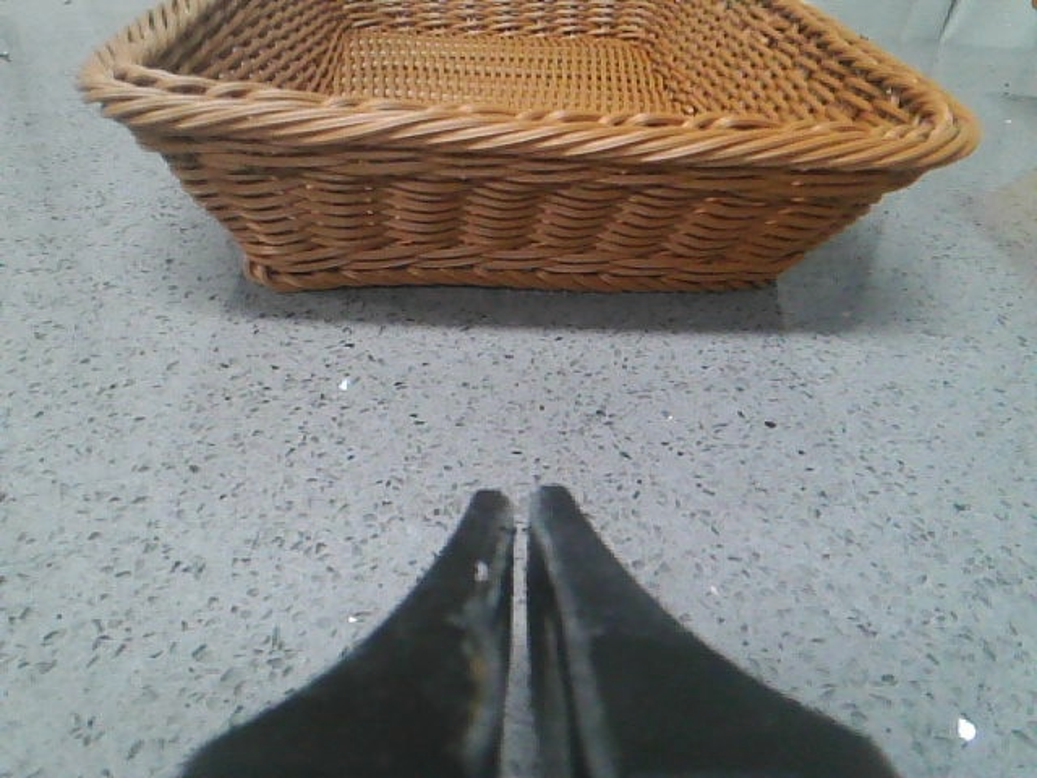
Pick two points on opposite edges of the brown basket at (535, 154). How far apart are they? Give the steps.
Real span ≈ 21.4 cm
Edges: (143, 145), (976, 145)
Apparent span = 976 − 143 = 833 px
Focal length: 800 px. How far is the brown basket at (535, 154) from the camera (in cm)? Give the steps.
Distance from the camera = focal length × real span / apparent span = 800 × 21.4 / 833 = 20.6 cm
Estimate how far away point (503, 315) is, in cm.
24.6
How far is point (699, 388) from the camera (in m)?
0.223
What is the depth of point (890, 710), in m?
0.147
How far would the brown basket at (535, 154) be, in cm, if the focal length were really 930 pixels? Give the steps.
Distance from the camera = focal length × real span / apparent span = 930 × 21.4 / 833 = 23.9 cm
